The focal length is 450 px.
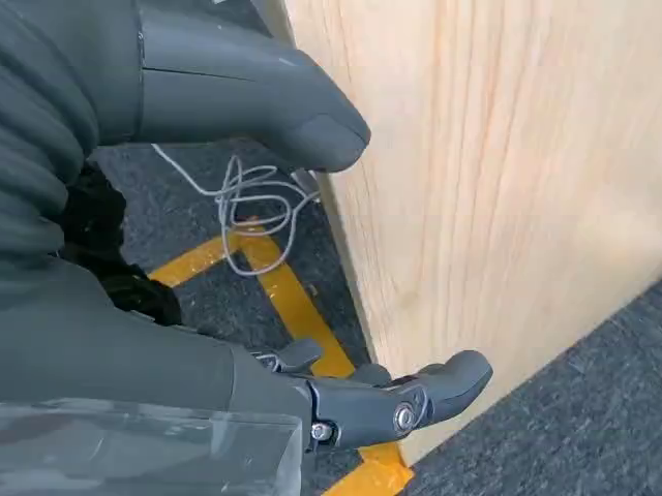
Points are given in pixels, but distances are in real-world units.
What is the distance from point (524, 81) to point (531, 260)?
0.179 meters

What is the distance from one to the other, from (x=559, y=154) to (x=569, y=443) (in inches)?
21.75

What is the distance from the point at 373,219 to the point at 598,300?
0.495 meters

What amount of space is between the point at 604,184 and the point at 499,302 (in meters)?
0.117

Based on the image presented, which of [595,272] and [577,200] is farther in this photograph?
[595,272]

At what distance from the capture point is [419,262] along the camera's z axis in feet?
0.775

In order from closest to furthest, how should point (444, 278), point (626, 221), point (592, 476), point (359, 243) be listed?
point (359, 243) < point (444, 278) < point (626, 221) < point (592, 476)

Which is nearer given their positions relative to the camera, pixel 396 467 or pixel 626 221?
pixel 626 221

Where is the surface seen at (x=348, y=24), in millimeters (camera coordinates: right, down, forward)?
(5, -64, 127)

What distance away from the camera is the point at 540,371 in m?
0.679

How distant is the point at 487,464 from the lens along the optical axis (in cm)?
62.3

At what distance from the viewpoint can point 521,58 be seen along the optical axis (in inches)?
6.72

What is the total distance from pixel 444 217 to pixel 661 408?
63.9 centimetres

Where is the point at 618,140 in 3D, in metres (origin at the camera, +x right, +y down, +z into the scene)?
(0.179, -0.068, 0.263)

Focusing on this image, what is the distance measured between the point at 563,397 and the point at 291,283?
1.672 ft

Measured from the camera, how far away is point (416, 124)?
166 millimetres

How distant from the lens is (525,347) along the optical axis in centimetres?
51.0

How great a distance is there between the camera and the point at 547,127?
0.212 m

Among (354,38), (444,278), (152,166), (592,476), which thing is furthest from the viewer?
(152,166)

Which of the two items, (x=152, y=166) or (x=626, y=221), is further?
(x=152, y=166)

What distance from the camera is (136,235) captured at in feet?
3.252

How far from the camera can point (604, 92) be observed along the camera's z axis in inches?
8.54

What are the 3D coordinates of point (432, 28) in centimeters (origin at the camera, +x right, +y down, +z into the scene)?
(3.3, -7.0, 14.1)
